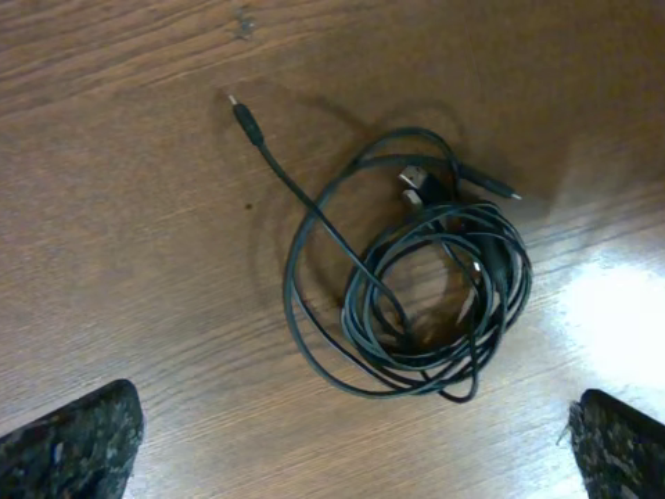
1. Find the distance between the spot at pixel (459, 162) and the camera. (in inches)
The z-distance from the camera to the spot at pixel (459, 162) is 9.5 in.
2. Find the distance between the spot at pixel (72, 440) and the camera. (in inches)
The z-distance from the camera to the spot at pixel (72, 440) is 2.9 in.
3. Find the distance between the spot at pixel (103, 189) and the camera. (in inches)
The z-distance from the camera to the spot at pixel (103, 189) is 9.1 in.
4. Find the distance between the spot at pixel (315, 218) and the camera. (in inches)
The z-distance from the camera to the spot at pixel (315, 218) is 9.6 in.
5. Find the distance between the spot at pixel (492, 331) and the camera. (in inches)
The z-distance from the camera to the spot at pixel (492, 331) is 10.2 in.
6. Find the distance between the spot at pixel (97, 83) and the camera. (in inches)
The z-distance from the camera to the spot at pixel (97, 83) is 8.6 in.
